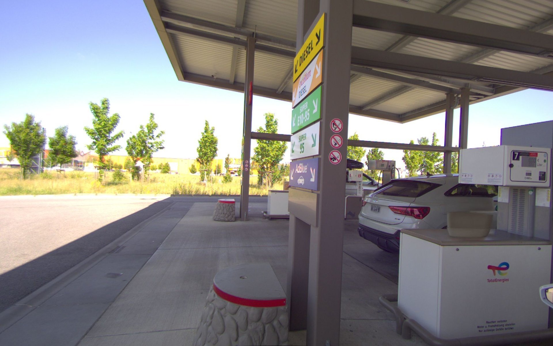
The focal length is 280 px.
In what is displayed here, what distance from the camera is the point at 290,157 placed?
277 centimetres

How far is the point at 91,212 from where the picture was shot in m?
9.04

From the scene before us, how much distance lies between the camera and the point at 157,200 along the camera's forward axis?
1285 centimetres

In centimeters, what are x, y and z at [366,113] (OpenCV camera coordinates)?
(494, -335, 1597)

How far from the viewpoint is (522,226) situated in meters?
2.83

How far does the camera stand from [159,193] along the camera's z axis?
57.7 feet

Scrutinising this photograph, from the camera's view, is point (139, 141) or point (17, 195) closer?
point (17, 195)

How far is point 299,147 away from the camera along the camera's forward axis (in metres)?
2.38

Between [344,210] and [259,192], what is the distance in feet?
36.4

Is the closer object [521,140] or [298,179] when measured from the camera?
[298,179]

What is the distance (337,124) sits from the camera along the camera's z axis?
2.05 metres

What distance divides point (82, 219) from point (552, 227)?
945 cm

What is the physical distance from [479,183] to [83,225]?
7.96 meters

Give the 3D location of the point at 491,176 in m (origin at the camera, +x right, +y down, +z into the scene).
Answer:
(2.02, 0.01, 2.69)

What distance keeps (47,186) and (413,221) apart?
73.1 ft

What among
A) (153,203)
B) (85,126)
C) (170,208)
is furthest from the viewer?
(85,126)

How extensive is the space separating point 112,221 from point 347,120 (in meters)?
7.59

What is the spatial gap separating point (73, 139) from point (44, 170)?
5107mm

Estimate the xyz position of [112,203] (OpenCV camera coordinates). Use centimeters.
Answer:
(-680, 113, 1162)

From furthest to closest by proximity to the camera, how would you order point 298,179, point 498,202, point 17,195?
point 17,195 > point 498,202 > point 298,179

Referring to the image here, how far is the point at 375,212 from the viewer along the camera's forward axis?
187 inches

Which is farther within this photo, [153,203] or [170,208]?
[153,203]

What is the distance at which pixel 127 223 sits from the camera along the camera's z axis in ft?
24.1
